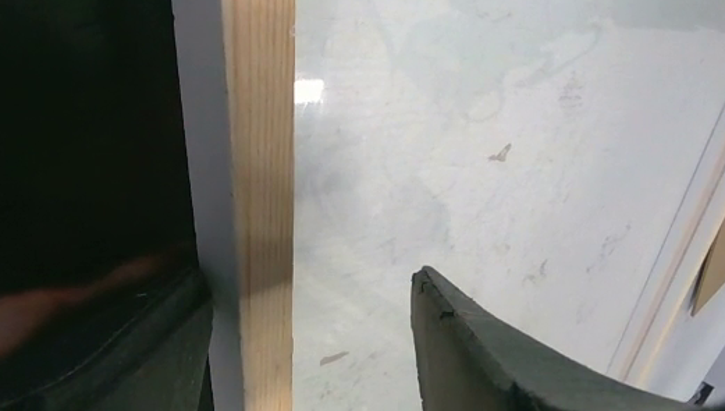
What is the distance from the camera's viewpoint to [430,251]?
0.218 metres

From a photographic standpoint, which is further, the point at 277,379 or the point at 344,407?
the point at 344,407

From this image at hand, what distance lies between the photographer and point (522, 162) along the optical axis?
0.229 metres

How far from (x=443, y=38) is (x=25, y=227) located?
0.115m

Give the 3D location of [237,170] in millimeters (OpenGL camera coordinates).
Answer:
(-26, 7, -124)

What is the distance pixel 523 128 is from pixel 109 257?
0.484 ft

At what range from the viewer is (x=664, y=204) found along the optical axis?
1.168 ft

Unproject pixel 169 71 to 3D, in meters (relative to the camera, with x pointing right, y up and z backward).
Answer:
(-0.039, 0.027, -0.120)

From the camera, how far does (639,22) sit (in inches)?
9.22

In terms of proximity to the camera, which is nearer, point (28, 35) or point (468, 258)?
point (28, 35)

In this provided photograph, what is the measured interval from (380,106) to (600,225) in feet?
0.618

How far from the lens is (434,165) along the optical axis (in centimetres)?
19.4

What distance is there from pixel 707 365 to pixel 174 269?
79.9 cm

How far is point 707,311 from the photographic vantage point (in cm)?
59.5

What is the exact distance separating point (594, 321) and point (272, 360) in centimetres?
27.6

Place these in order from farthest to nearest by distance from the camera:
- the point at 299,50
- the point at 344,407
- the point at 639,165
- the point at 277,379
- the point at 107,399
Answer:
1. the point at 639,165
2. the point at 344,407
3. the point at 277,379
4. the point at 299,50
5. the point at 107,399

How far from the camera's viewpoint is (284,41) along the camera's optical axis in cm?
12.0

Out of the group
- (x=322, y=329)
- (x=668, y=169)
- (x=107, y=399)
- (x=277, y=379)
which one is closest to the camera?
(x=107, y=399)

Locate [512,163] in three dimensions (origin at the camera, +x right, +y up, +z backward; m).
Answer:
(0.055, 0.015, -0.224)

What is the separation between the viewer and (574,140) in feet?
0.807

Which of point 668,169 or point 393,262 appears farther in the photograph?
point 668,169

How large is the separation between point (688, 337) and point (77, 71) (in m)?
0.627

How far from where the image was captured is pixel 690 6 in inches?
10.06
